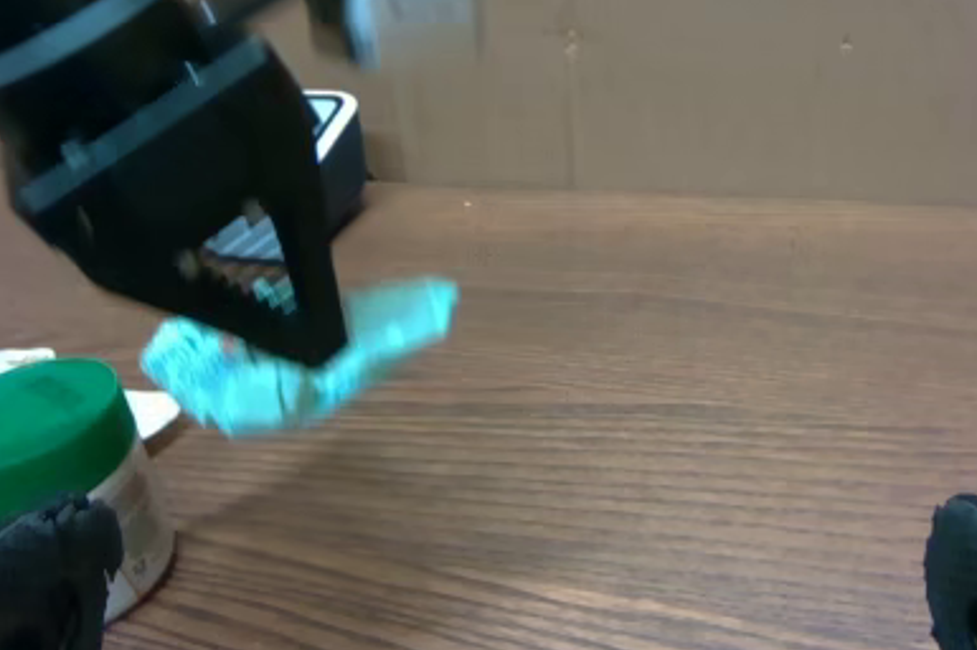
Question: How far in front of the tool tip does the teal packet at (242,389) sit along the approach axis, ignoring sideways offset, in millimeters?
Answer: approx. 148 mm

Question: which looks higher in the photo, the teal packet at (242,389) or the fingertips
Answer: the teal packet at (242,389)

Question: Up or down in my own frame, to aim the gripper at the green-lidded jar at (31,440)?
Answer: down

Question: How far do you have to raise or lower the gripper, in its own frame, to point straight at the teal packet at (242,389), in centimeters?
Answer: down by 8.5 cm

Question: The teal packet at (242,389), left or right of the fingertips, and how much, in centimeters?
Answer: left by 9.6 cm

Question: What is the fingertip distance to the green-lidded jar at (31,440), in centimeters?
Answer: approx. 25.4 cm

